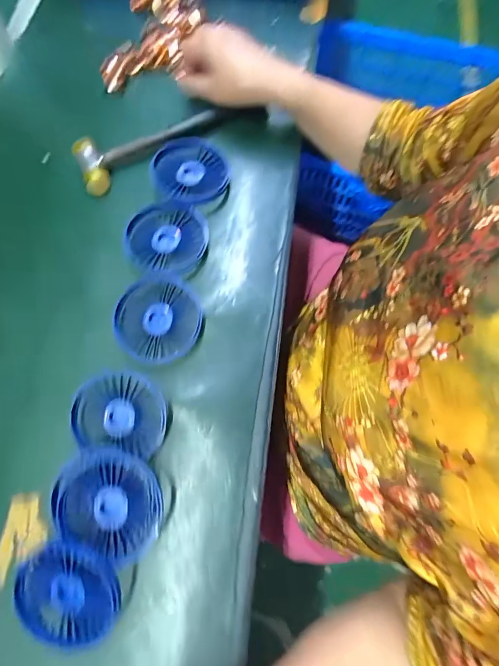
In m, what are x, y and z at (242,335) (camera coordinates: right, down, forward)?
(-0.008, 0.003, 0.365)

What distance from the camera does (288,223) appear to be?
398mm

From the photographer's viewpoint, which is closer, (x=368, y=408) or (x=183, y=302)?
(x=368, y=408)

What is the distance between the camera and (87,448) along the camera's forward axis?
31.5cm

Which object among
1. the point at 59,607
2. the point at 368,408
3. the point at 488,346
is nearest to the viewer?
the point at 488,346

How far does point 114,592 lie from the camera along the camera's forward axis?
0.289 meters

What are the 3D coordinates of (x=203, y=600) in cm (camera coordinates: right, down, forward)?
(-4.0, 23.1, 30.4)

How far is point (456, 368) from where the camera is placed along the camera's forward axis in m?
0.194

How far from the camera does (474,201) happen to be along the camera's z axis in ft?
0.713

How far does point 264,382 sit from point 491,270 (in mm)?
219

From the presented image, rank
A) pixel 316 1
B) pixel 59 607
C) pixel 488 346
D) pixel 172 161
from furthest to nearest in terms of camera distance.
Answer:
pixel 316 1 → pixel 172 161 → pixel 59 607 → pixel 488 346

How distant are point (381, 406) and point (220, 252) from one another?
23.8 cm

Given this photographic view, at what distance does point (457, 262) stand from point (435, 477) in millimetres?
129

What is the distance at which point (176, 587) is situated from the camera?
30.2 centimetres

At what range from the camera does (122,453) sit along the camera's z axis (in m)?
0.314

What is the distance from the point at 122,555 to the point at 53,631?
8.1 centimetres

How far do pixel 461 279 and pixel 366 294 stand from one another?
3.27 inches

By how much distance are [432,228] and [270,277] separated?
0.571 ft

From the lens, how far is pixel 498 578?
0.575 feet

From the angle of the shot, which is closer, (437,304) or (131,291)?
(437,304)

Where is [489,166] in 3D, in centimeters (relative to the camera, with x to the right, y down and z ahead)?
(15.6, -10.9, 22.5)

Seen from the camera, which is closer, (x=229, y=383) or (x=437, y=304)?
(x=437, y=304)

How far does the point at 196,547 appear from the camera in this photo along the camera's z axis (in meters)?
0.316
